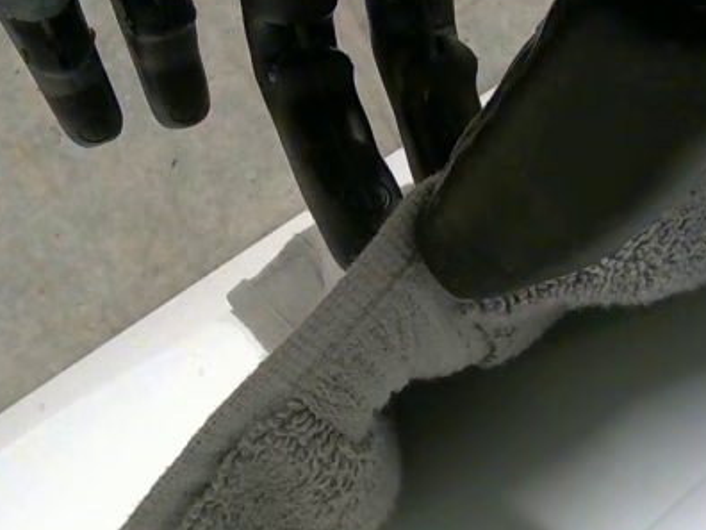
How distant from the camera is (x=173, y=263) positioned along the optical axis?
0.650m

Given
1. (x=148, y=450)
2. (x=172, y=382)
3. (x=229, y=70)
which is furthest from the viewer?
(x=229, y=70)

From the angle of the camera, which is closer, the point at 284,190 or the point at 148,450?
the point at 148,450

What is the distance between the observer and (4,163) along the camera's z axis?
59.3 centimetres

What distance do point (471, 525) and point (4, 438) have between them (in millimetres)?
454

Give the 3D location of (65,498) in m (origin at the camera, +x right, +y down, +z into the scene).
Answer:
(-0.141, 0.115, 0.341)

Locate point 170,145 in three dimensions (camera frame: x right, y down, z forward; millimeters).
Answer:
(-161, -104, 638)

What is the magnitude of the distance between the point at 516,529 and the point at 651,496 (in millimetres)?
34

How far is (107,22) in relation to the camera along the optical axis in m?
0.608

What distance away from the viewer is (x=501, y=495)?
179 millimetres

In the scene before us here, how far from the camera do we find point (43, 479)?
1.240 ft

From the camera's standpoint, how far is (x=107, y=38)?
1.998 feet

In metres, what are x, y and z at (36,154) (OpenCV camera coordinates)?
(-0.261, -0.090, 0.601)

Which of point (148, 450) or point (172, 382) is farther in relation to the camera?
point (172, 382)

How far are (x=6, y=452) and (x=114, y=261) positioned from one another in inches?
8.53

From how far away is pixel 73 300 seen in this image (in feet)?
2.044

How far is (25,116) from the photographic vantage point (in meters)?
0.595

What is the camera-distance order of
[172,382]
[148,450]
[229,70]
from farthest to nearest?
[229,70]
[172,382]
[148,450]

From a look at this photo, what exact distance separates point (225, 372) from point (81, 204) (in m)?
0.302

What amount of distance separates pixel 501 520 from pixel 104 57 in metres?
0.557

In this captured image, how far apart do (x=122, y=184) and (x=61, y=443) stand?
277 millimetres

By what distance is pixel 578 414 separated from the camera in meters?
0.191

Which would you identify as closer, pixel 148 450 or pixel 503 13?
pixel 148 450
